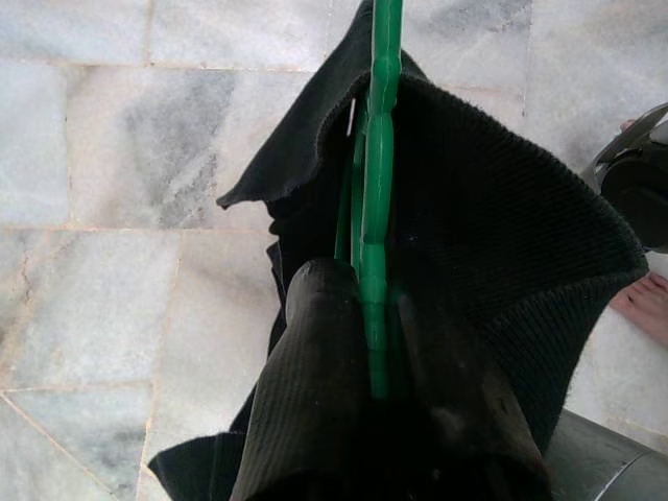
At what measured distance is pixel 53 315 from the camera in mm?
619

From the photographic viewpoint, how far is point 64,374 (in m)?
0.615

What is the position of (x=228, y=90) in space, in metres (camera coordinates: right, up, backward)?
(-0.164, 0.242, -0.636)

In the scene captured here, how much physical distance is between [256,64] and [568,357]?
657mm

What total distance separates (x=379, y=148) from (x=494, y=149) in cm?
2.3

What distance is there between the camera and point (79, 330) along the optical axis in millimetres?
619

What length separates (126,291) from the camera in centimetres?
62.2

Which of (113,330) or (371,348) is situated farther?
(113,330)

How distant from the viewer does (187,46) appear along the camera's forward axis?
0.638m

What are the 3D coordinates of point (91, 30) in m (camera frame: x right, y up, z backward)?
(-0.372, 0.333, -0.636)

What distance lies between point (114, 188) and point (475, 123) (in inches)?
25.90

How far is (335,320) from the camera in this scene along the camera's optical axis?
65 mm

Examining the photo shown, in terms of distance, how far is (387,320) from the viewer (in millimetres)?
73

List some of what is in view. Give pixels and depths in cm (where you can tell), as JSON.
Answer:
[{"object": "black knitted garment", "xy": [491, 231], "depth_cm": 8.9}, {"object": "green hanger", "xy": [376, 188]}]

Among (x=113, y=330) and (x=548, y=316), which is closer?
(x=548, y=316)

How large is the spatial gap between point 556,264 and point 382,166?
39 mm

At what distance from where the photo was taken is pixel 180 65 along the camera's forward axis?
2.088 feet

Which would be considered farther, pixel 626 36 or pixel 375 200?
pixel 626 36
